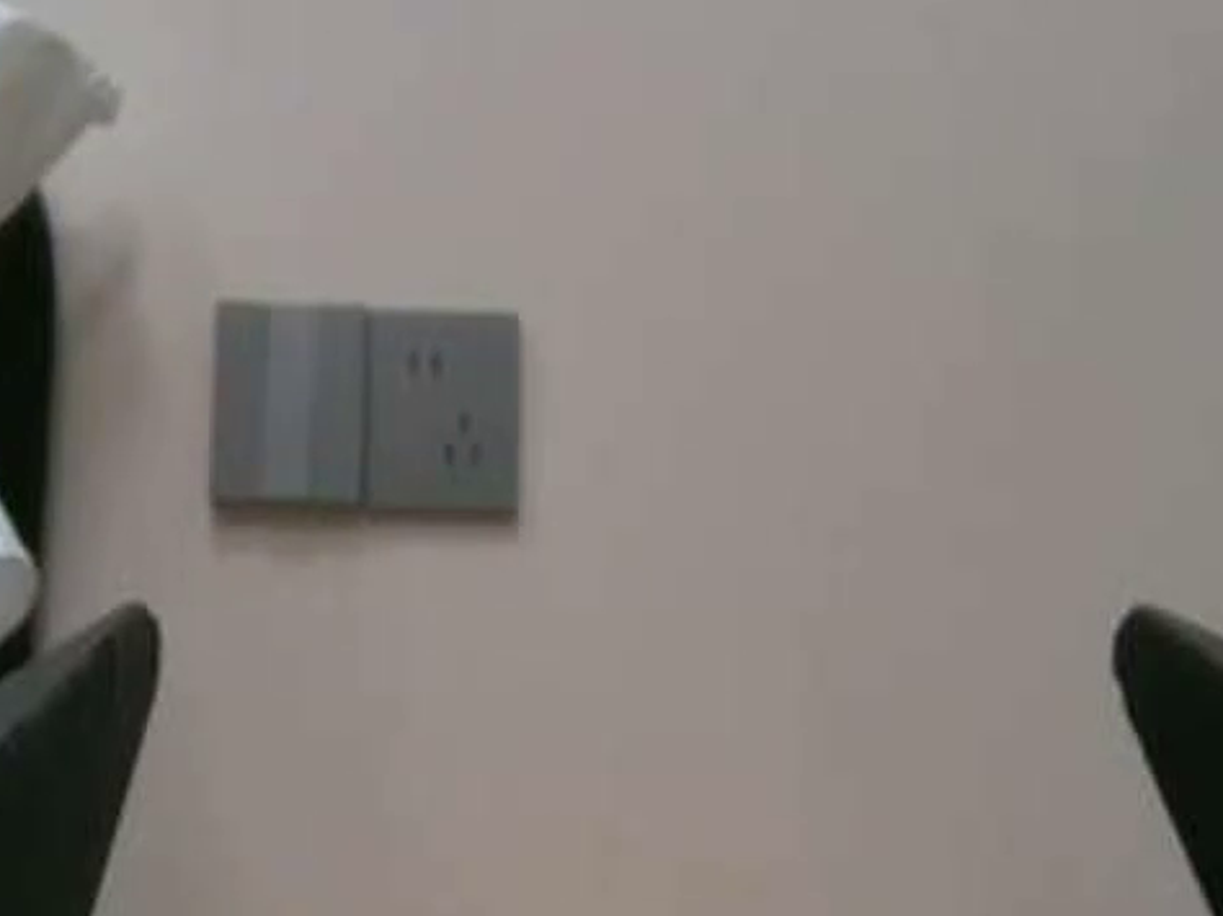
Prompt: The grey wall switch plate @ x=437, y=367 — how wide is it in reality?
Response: 0.088m.

